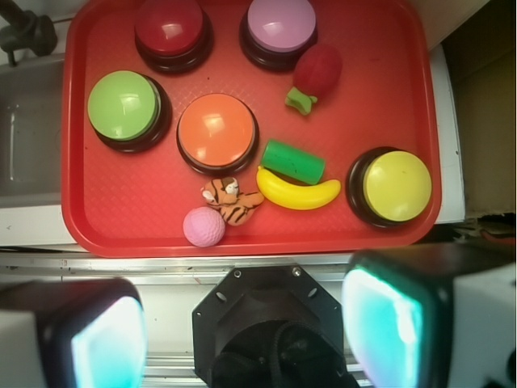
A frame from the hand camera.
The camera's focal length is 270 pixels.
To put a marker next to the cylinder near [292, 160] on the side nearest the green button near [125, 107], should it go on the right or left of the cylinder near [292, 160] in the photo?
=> Left
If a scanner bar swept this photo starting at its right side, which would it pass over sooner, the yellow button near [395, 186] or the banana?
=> The yellow button
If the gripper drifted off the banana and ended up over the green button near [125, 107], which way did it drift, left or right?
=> Left
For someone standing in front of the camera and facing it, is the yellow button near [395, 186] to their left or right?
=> Left
